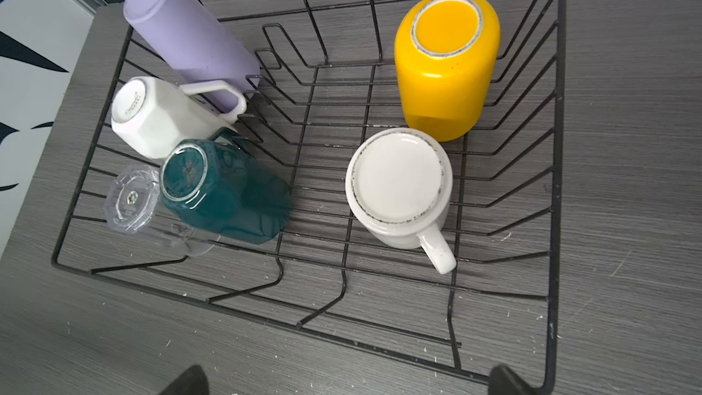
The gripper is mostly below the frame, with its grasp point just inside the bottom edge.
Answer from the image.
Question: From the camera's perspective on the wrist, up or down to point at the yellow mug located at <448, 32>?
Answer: Direction: up.

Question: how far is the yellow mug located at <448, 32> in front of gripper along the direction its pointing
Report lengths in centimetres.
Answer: 19.1 cm in the pointing direction.

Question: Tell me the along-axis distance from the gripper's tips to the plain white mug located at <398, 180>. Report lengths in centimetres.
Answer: The plain white mug located at <398, 180>: 14.5 cm.

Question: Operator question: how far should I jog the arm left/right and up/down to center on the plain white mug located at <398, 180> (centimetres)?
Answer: Translate 3.3 cm right and 0.8 cm up.

